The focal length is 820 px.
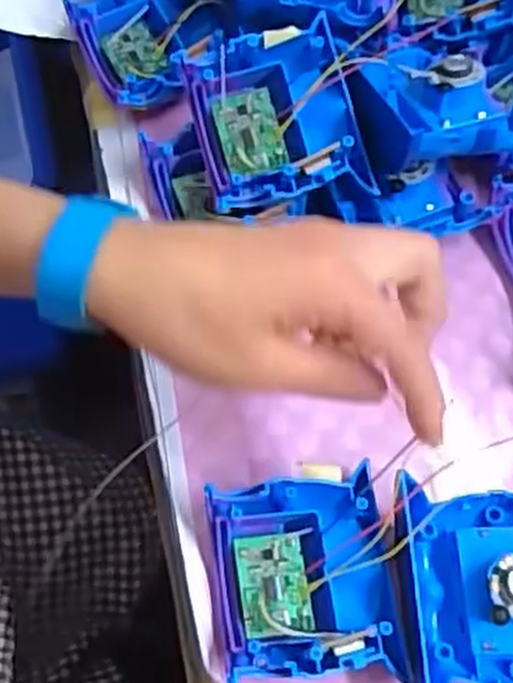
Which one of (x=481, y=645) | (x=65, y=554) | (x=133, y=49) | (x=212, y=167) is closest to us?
(x=481, y=645)

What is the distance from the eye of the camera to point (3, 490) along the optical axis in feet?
1.901

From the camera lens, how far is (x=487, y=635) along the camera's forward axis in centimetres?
36.6

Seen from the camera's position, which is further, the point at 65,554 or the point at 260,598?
the point at 65,554

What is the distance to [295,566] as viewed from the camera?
1.223ft

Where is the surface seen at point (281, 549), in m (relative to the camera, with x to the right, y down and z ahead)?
(0.010, 0.093, 0.374)

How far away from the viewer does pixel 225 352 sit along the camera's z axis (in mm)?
285

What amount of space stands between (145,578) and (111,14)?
1.299ft

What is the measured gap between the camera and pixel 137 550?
0.613 meters

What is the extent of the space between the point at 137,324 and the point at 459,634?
0.207m

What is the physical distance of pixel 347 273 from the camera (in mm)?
290

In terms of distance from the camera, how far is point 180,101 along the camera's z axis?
0.471 m

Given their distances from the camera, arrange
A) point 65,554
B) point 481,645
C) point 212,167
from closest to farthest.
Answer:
1. point 481,645
2. point 212,167
3. point 65,554

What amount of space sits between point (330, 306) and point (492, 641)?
0.175 m

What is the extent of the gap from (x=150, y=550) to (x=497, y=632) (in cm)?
31.5

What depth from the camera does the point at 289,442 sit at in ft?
1.368

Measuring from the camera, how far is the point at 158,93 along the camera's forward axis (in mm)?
448

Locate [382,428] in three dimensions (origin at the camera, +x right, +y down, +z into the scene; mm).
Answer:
(61, 44, 423)

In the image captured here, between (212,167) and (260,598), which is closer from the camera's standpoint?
(260,598)

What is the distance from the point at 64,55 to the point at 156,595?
0.678 metres

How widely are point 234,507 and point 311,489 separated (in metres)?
0.036

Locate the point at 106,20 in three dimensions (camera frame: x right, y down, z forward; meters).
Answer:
(-0.087, -0.184, 0.464)
